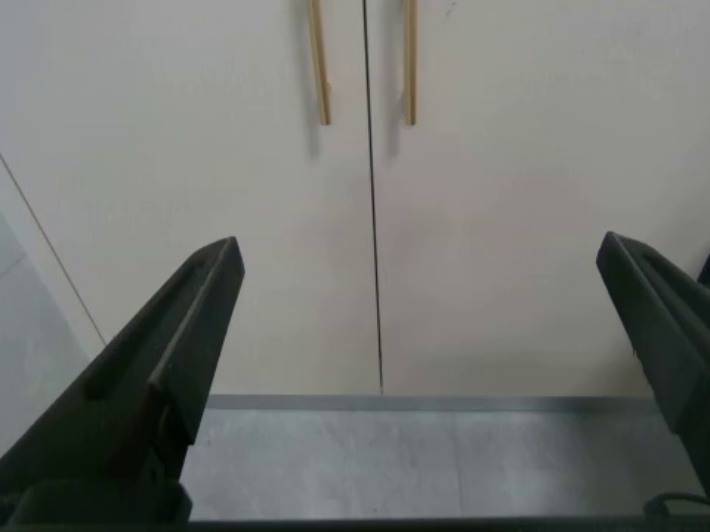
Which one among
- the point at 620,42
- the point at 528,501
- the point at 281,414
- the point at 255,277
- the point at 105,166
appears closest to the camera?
the point at 620,42

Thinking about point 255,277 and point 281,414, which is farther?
point 281,414

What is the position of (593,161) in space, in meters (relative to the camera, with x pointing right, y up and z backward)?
(0.240, 0.105, -0.470)

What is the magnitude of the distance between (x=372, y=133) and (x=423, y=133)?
5.0 centimetres

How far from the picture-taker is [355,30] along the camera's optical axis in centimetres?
41.4

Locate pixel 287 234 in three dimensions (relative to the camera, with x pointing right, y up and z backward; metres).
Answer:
(-0.075, 0.036, -0.552)

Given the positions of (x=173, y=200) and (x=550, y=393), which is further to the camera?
(x=550, y=393)

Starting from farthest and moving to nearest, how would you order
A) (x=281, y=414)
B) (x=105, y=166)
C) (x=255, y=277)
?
1. (x=281, y=414)
2. (x=255, y=277)
3. (x=105, y=166)

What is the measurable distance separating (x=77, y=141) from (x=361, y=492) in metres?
0.589

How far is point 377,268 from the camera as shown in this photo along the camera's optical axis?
1.879 feet

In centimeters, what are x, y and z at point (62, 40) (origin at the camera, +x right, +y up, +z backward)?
(-25.7, 19.9, -44.1)

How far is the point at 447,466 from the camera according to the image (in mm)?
739

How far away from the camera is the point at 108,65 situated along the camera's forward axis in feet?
1.481

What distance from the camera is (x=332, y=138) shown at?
476 millimetres

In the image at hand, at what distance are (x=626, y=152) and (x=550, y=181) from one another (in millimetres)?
76

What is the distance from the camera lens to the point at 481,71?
426mm

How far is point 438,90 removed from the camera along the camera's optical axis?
44.0cm

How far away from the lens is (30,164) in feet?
1.708

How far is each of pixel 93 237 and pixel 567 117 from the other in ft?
1.730

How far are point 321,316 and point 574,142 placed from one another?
36.1cm

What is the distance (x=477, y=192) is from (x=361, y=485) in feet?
1.582

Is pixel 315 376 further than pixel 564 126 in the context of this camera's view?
Yes

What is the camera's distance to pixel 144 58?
1.456 feet
